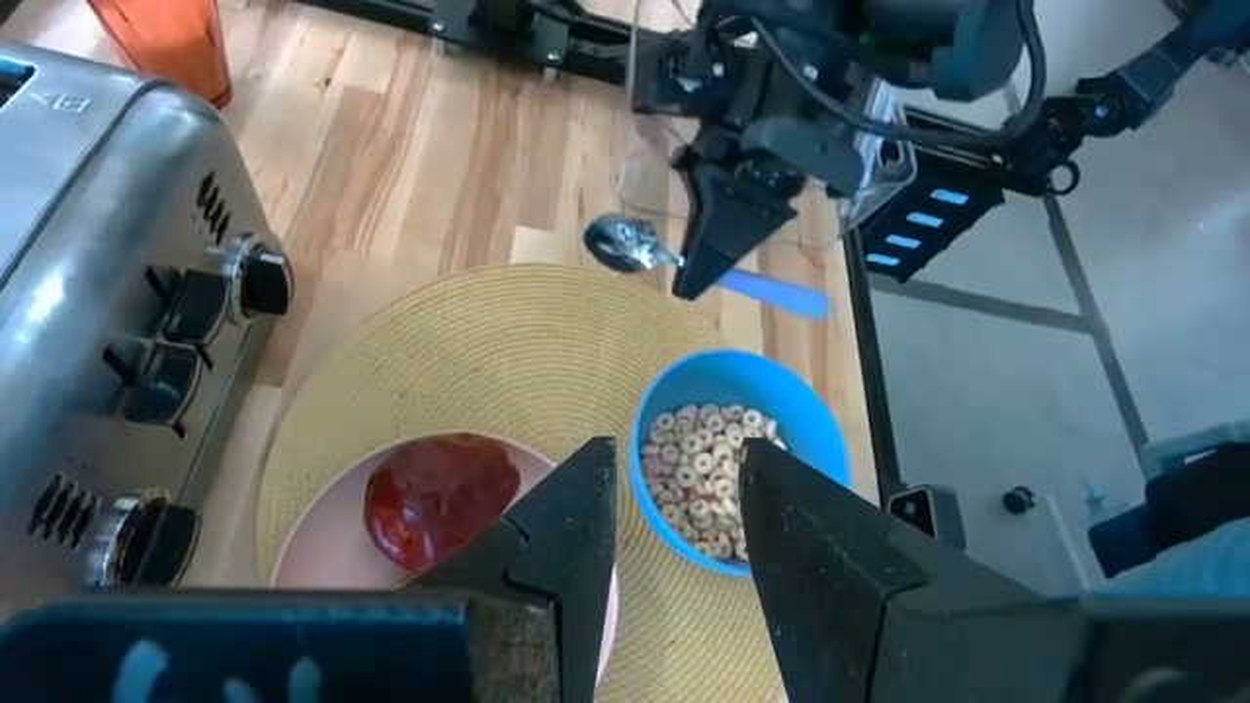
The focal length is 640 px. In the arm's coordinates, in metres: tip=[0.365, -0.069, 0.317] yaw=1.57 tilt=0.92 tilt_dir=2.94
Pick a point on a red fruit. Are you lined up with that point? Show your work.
Red fruit: at (444, 485)
Where the gripper would land if it went straight down: (510, 659)
Error right in the picture ≈ -0.051 m
Error up in the picture ≈ 0.077 m
Picture right, in the arm's axes = (cos(yaw), sin(yaw)) = (cos(1.57), sin(1.57)) = (0.001, 1.000)
Picture up, in the arm's axes = (-sin(yaw), cos(yaw)) = (-1.000, 0.001)
Move = error right · picture right + error up · picture up = -0.051 · (0.001, 1.000) + 0.077 · (-1.000, 0.001) = (-0.077, -0.051) m
New position = tip + move = (0.365, -0.069) + (-0.077, -0.051) = (0.288, -0.120) m
Length of the move = √((-0.077)² + (-0.051)²) = 0.092 m
Lined up (within 0.02 m)? 0.092 ≥ 0.02, so no
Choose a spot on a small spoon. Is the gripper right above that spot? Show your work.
Small spoon: at (622, 237)
Where the gripper would land if it went straight down: (510, 659)
Error right in the picture ≈ 0.030 m
Error up in the picture ≈ 0.210 m
Picture right, in the arm's axes = (cos(yaw), sin(yaw)) = (cos(1.57), sin(1.57)) = (0.001, 1.000)
Picture up, in the arm's axes = (-sin(yaw), cos(yaw)) = (-1.000, 0.001)
Move = error right · picture right + error up · picture up = 0.030 · (0.001, 1.000) + 0.210 · (-1.000, 0.001) = (-0.210, 0.030) m
New position = tip + move = (0.365, -0.069) + (-0.210, 0.030) = (0.155, -0.039) m
Length of the move = √((-0.210)² + 0.030²) = 0.212 m
Lined up (within 0.02 m)? 0.212 ≥ 0.02, so no
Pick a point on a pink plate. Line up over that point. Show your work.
Pink plate: at (333, 557)
Where the gripper would land if it went straight down: (510, 659)
Error right in the picture ≈ -0.110 m
Error up in the picture ≈ 0.049 m
Picture right, in the arm's axes = (cos(yaw), sin(yaw)) = (cos(1.57), sin(1.57)) = (0.001, 1.000)
Picture up, in the arm's axes = (-sin(yaw), cos(yaw)) = (-1.000, 0.001)
Move = error right · picture right + error up · picture up = -0.110 · (0.001, 1.000) + 0.049 · (-1.000, 0.001) = (-0.049, -0.110) m
New position = tip + move = (0.365, -0.069) + (-0.049, -0.110) = (0.316, -0.179) m
Length of the move = √((-0.049)² + (-0.110)²) = 0.120 m
Lined up already (within 0.02 m)? 0.120 ≥ 0.02, so no
